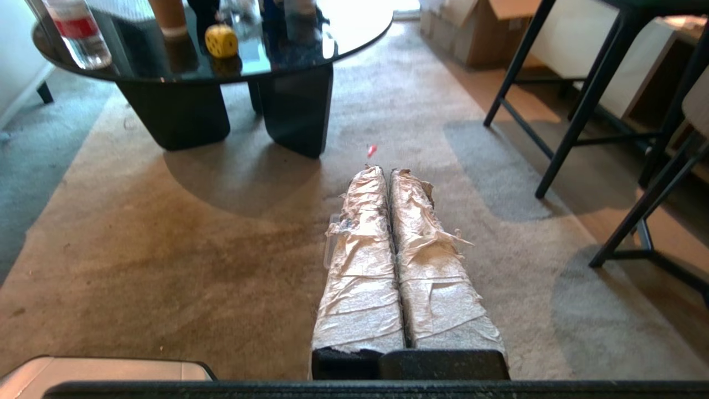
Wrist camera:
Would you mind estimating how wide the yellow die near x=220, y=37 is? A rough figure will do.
I'd estimate 6 cm.
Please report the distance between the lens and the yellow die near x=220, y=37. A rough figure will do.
74 cm.
